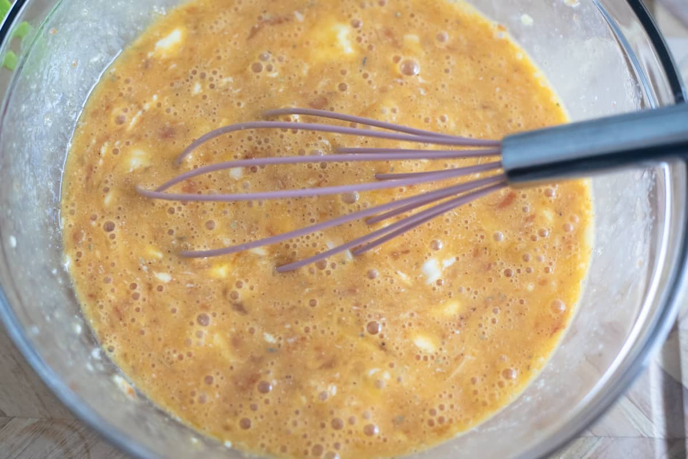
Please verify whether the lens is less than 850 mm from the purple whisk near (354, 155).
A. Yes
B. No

A

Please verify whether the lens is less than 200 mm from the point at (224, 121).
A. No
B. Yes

A

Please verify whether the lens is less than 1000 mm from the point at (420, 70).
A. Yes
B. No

A

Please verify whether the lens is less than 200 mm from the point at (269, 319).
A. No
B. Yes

A

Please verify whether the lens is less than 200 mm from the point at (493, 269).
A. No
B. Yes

A

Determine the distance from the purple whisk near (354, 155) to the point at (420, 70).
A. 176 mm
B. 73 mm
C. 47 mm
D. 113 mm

B

